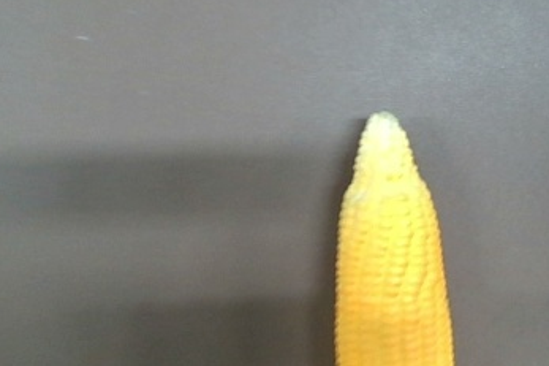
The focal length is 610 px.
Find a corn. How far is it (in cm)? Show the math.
Location: (394, 324)
Opposite edges: (336, 333), (450, 329)
Apparent span = √((450 - 336)² + (333 - 329)²) = 114 px
Physical span ≈ 4.5 cm
Depth = focal length · physical span / apparent span = 610 · 4.5 / 114 = 24.1 cm
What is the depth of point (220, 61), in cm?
26.4
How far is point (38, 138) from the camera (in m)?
0.27
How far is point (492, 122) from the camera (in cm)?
26.9
